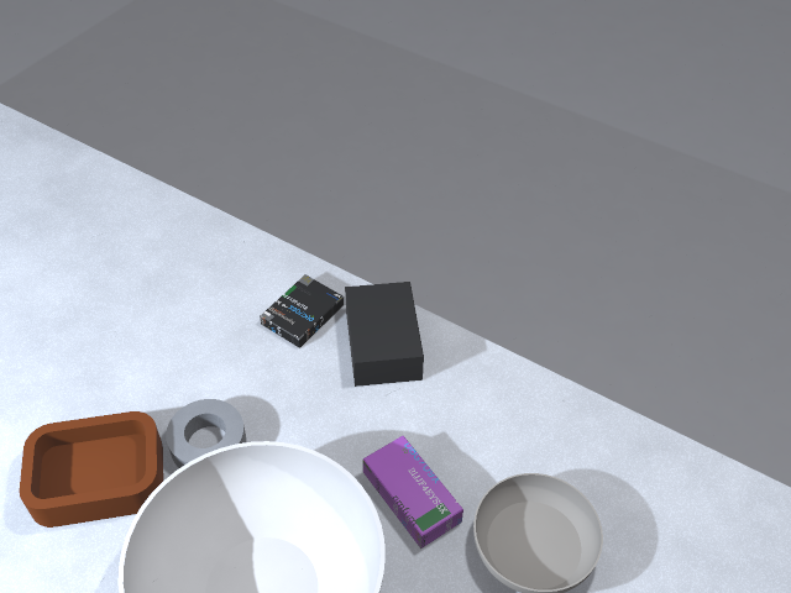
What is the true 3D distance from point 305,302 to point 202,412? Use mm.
140
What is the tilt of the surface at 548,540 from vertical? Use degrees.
90
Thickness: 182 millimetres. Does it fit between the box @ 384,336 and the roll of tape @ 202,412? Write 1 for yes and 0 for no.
0
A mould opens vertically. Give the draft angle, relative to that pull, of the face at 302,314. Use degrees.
90
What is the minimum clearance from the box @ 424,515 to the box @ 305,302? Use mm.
131
